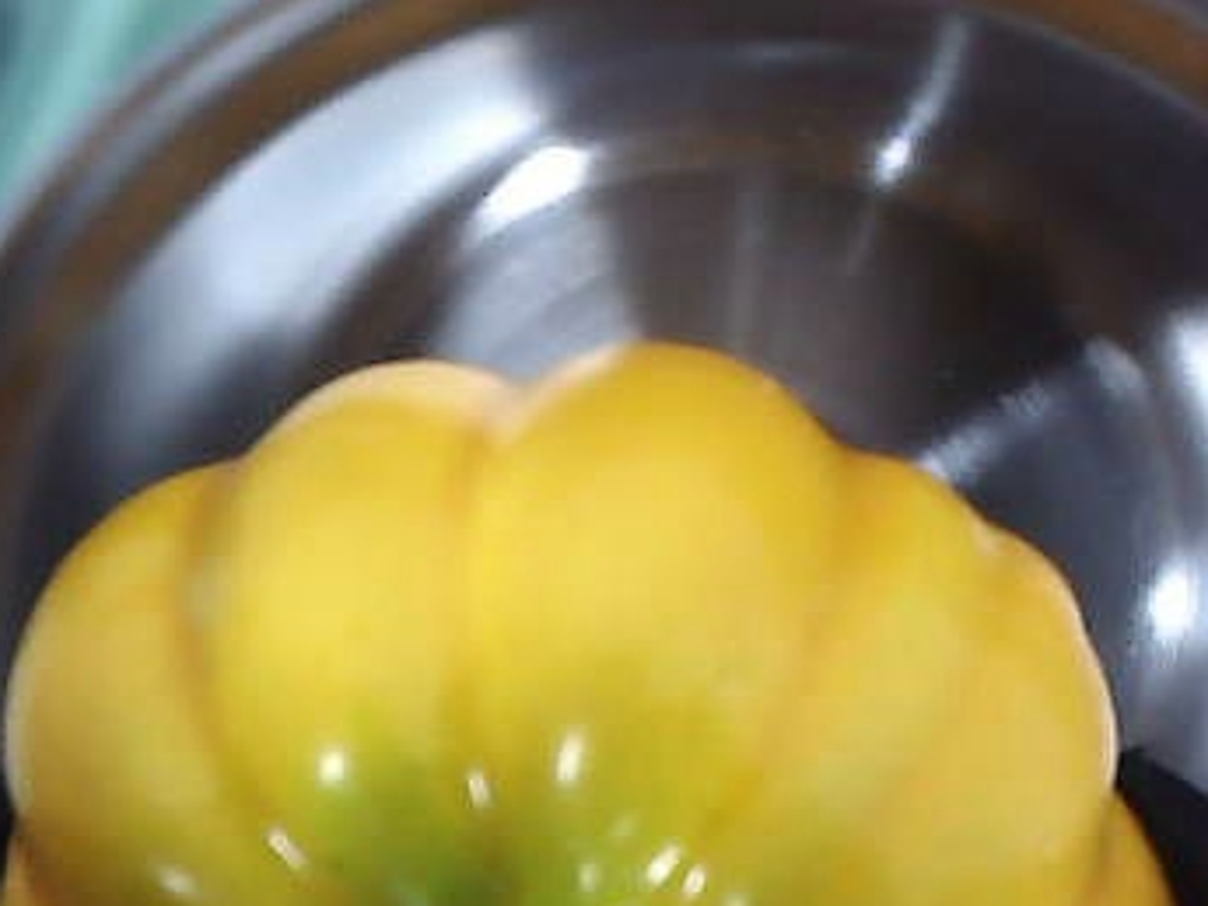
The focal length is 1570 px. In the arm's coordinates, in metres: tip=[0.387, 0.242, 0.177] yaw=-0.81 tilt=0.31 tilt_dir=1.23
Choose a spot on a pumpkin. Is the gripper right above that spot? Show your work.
Pumpkin: pixel (575, 760)
Where the gripper would land: (580, 818)
Offset right in the picture ≈ 0.004 m
Offset up in the picture ≈ 0.016 m
Picture right, in the arm's axes = (cos(yaw), sin(yaw)) = (cos(-0.81), sin(-0.81)) = (0.689, -0.724)
Picture up, in the arm's axes = (-sin(yaw), cos(yaw)) = (0.724, 0.689)
Move = offset right × picture right + offset up × picture up = 0.004 × (0.689, -0.724) + 0.016 × (0.724, 0.689) = (0.014, 0.008) m
Goal = tip + move = (0.387, 0.242) + (0.014, 0.008) = (0.401, 0.250) m
Length of the move = √(0.014² + 0.008²) = 0.016 m
Lined up (within 0.02 m)? 0.016 < 0.02, so yes
